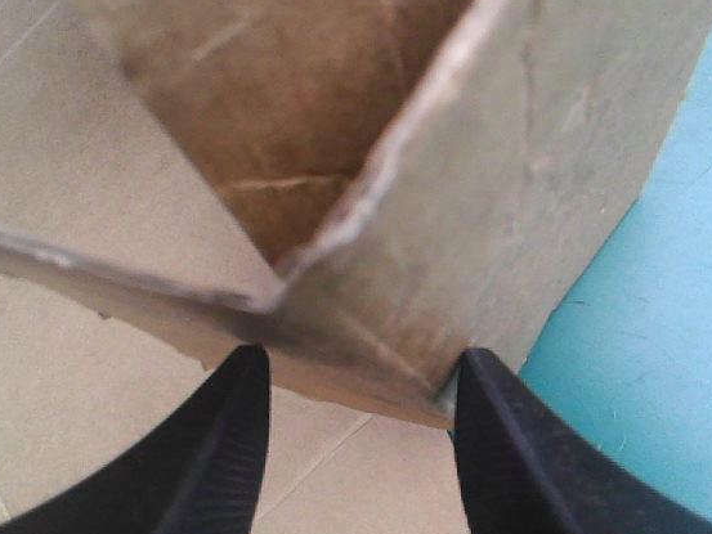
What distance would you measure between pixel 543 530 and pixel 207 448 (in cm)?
4.2

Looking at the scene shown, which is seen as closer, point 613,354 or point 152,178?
point 613,354

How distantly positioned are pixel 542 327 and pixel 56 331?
0.708 feet

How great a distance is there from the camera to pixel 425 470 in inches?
9.17

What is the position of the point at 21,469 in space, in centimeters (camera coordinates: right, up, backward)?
(-14.7, -8.8, -28.9)

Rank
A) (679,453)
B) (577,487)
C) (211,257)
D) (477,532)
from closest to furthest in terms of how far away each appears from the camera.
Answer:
1. (577,487)
2. (477,532)
3. (679,453)
4. (211,257)

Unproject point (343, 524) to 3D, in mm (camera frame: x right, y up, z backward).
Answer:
(-5, -93, -239)

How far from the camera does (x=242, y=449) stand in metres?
0.101

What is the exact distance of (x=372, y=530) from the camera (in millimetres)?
236

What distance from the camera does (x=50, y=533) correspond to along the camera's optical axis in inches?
2.54

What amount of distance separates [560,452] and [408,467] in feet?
0.516

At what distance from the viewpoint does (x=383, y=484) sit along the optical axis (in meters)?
0.237

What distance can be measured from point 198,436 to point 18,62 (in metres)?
0.336

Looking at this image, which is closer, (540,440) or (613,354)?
(540,440)

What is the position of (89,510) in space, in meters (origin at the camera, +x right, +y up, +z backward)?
(-0.028, -0.026, -0.070)

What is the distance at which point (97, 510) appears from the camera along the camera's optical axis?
2.75 inches

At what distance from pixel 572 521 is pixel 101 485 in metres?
0.052

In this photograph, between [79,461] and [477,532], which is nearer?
[477,532]

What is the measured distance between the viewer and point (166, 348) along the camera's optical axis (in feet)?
0.899

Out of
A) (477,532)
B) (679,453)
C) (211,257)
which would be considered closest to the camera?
(477,532)

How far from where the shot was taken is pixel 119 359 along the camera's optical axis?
0.281 meters

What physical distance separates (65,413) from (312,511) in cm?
12.2

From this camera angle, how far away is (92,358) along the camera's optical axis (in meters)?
0.286
